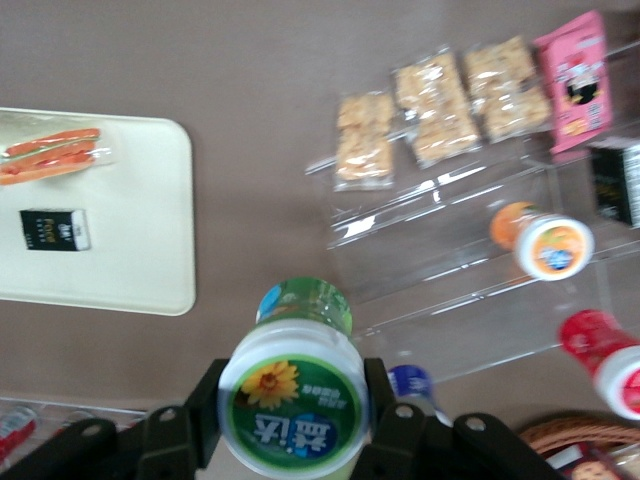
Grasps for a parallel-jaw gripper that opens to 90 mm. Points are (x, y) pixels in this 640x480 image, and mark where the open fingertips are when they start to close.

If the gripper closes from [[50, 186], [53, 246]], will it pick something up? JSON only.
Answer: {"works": false, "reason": "blocked"}

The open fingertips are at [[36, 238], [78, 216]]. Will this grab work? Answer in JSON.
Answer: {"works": false, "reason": "finger_hits_object"}

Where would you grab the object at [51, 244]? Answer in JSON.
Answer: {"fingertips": [[56, 200], [65, 253]]}

